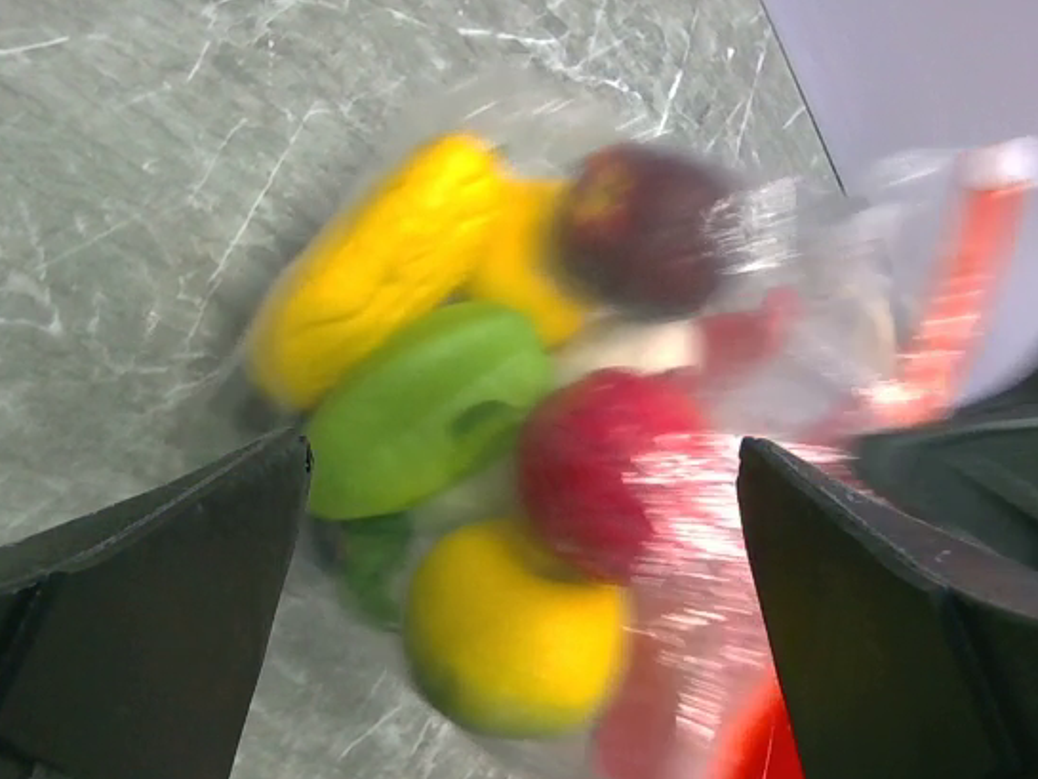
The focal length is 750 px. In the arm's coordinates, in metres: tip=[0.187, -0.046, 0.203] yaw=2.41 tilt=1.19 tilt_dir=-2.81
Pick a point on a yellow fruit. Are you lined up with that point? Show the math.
Yellow fruit: pixel (513, 642)
Where the gripper would land if lowered vertically: (133, 426)
Error right in the picture ~ 0.037 m
Error up in the picture ~ -0.053 m
Picture right, in the arm's axes = (cos(yaw), sin(yaw)) = (cos(2.41), sin(2.41)) = (-0.744, 0.668)
Picture up, in the arm's axes = (-sin(yaw), cos(yaw)) = (-0.668, -0.744)
Move = error right * picture right + error up * picture up = 0.037 * (-0.744, 0.668) + (-0.053) * (-0.668, -0.744) = (0.008, 0.064) m
New position = tip + move = (0.187, -0.046) + (0.008, 0.064) = (0.195, 0.018) m
Distance to move = sqrt(0.008**2 + 0.064**2) = 0.064 m
Lined up (within 0.02 m)? 0.064 >= 0.02, so no
